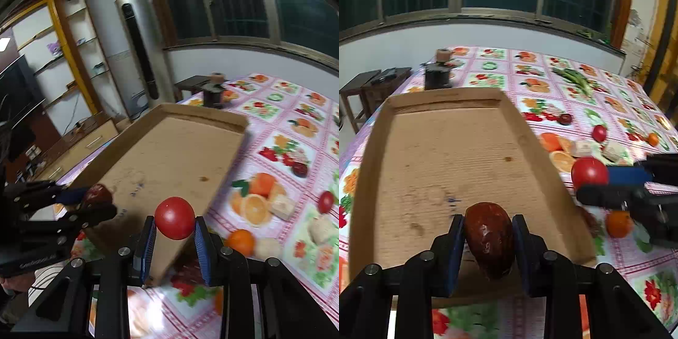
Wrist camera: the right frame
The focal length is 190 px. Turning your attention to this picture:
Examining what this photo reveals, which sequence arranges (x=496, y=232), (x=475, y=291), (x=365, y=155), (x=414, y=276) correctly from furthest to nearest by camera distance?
(x=365, y=155)
(x=475, y=291)
(x=496, y=232)
(x=414, y=276)

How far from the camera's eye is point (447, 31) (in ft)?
3.454

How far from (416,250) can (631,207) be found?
176mm

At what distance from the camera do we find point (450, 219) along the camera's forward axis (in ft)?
0.579

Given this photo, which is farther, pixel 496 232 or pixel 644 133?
pixel 644 133

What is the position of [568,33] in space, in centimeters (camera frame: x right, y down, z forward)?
(47.8, -100.6, 108.8)

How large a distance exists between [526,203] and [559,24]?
152.1cm

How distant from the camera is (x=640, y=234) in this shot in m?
0.204

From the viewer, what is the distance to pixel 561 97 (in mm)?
415

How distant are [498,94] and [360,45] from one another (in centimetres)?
164.5

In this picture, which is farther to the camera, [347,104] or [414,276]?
[347,104]

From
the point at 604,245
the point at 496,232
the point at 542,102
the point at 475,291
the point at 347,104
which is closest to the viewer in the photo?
the point at 496,232

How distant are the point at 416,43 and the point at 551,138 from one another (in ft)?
4.663

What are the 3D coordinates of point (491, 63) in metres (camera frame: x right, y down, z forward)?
(-0.047, -0.331, 0.522)

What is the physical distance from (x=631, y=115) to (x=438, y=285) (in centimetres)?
58.4

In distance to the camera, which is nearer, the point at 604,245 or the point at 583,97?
the point at 604,245

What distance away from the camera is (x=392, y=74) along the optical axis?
103.1cm

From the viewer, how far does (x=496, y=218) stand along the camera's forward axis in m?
0.107

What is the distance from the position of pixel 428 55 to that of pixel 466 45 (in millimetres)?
308

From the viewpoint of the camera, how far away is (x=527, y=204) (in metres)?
0.207

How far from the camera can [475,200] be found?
196 millimetres

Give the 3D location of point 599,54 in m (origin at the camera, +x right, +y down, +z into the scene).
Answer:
(0.763, -0.917, 1.193)

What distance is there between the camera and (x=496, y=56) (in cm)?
56.7
